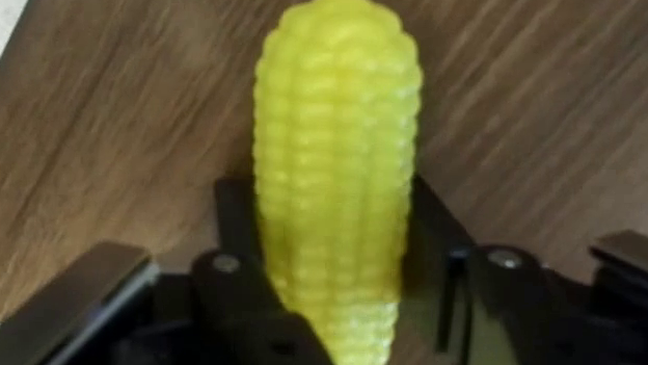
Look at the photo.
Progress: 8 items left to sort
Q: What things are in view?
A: Corn cob, black gripper, wood-grain surface
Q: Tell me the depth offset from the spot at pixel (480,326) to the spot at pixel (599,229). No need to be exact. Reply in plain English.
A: My estimate is 62 mm.
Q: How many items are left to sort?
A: There are 8 items left to sort.
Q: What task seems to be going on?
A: Gripping a corn cob
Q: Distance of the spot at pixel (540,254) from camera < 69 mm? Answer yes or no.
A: no
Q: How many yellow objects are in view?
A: Just one
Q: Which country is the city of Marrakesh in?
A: Morocco
